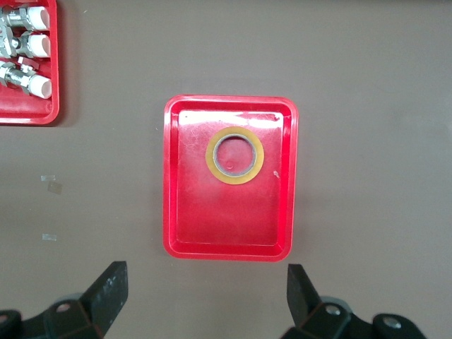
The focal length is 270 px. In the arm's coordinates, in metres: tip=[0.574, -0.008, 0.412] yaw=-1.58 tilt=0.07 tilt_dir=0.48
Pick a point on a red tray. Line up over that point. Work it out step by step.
Red tray: at (233, 215)
Where the gripper would land: (227, 188)
Gap right in the image ~ 0.012 m
Gap up in the image ~ -0.059 m
Image right, in the arm's axes = (cos(yaw), sin(yaw)) = (cos(-1.58), sin(-1.58)) = (-0.009, -1.000)
Image up, in the arm's axes = (-sin(yaw), cos(yaw)) = (1.000, -0.009)
Move = gap right * image right + gap up * image up = 0.012 * (-0.009, -1.000) + (-0.059) * (1.000, -0.009) = (-0.059, -0.011) m
Target = tip + move = (0.574, -0.008) + (-0.059, -0.011) = (0.515, -0.019) m
Length of the move = sqrt((-0.059)**2 + (-0.011)**2) = 0.060 m
Lined up to begin with (within 0.02 m)? 0.060 >= 0.02, so no
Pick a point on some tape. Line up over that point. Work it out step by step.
Tape: at (229, 178)
Where the gripper would land: (227, 188)
Gap right in the image ~ 0.006 m
Gap up in the image ~ 0.026 m
Image right, in the arm's axes = (cos(yaw), sin(yaw)) = (cos(-1.58), sin(-1.58)) = (-0.009, -1.000)
Image up, in the arm's axes = (-sin(yaw), cos(yaw)) = (1.000, -0.009)
Move = gap right * image right + gap up * image up = 0.006 * (-0.009, -1.000) + 0.026 * (1.000, -0.009) = (0.026, -0.006) m
Target = tip + move = (0.574, -0.008) + (0.026, -0.006) = (0.600, -0.014) m
Length of the move = sqrt(0.026**2 + (-0.006)**2) = 0.027 m
Lined up to begin with (within 0.02 m)? 0.027 >= 0.02, so no
